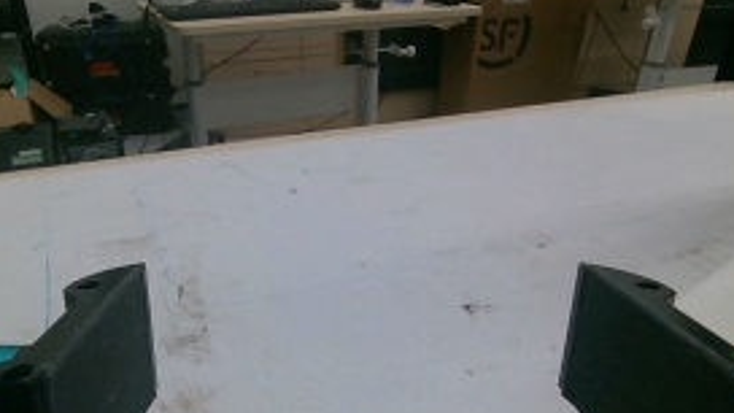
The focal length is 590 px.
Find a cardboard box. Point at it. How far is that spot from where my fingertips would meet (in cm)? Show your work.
Where the fingertips would meet: at (357, 333), depth ≈ 11.4 cm
Cardboard box: at (511, 52), depth ≈ 251.9 cm
Forward = object depth − fingertip depth = 251.9 − 11.4 = 240.5 cm
Right of the fingertips ≈ 86.7 cm
Down from the fingertips ≈ -105.2 cm
Total distance = √(forward² + right² + down²) = √(240.5² + 86.7² + (-105.2)²) = 276.4 cm
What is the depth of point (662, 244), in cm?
30.2
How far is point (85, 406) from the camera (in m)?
0.077
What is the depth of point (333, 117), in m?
2.142
